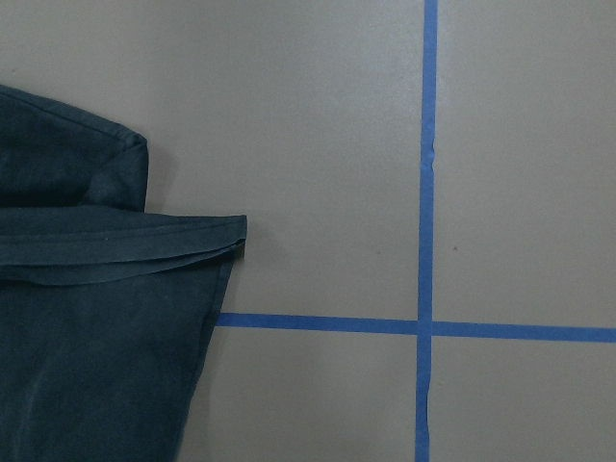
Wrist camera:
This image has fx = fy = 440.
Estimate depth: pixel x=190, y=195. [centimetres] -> 33.4 centimetres.
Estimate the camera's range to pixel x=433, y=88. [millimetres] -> 332 millimetres.
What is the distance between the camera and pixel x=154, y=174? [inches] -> 13.3 inches.
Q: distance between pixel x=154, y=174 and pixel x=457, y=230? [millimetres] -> 228 millimetres.
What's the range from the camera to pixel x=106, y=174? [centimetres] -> 32.6 centimetres.
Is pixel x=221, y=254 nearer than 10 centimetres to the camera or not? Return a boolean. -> False
